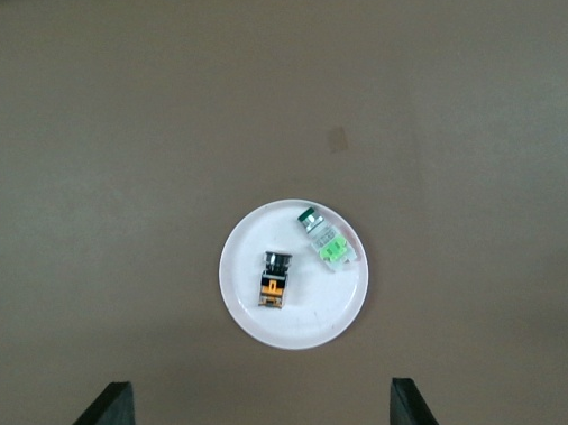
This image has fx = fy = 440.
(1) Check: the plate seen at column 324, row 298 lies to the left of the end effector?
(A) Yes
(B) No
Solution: (B)
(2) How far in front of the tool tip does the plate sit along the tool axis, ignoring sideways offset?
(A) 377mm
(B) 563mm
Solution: (A)
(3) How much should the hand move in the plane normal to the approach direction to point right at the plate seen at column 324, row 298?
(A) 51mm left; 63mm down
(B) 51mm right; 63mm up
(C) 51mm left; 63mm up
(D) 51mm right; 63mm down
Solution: (D)
